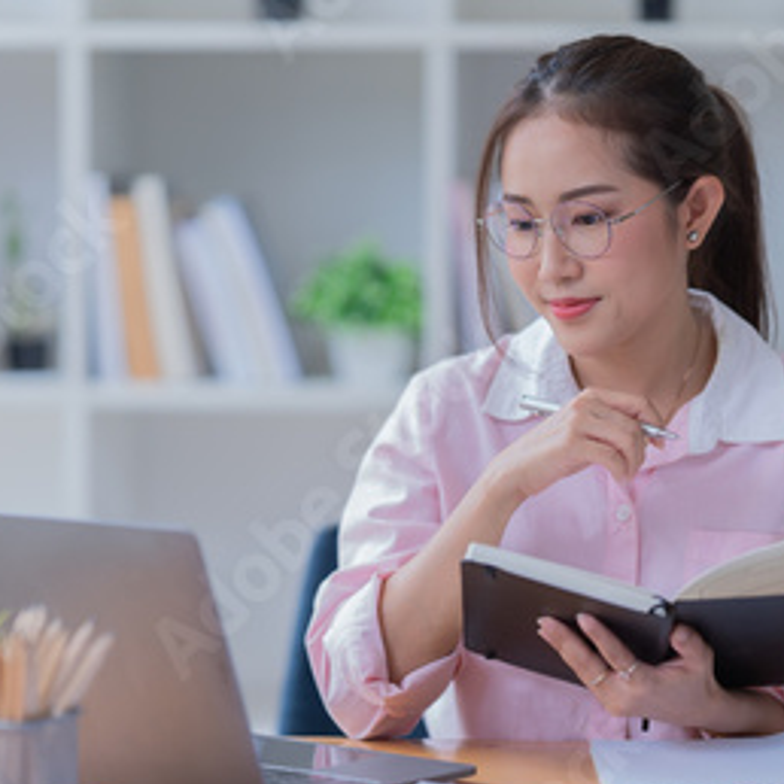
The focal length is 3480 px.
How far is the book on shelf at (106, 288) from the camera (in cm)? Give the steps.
Opposite edges: (90, 174), (111, 379)
Actual span ~ 22.7 cm
Span in pixels = sqrt((111 - 90)**2 + (379 - 174)**2) = 206 px
Depth = focal length * actual span / span in pixels = 3480 * 22.7 / 206 = 383.5 cm
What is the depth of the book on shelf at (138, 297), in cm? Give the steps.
Opposite edges: (117, 194), (146, 379)
Actual span ~ 20.6 cm
Span in pixels = sqrt((146 - 117)**2 + (379 - 194)**2) = 187 px
Depth = focal length * actual span / span in pixels = 3480 * 20.6 / 187 = 383.4 cm
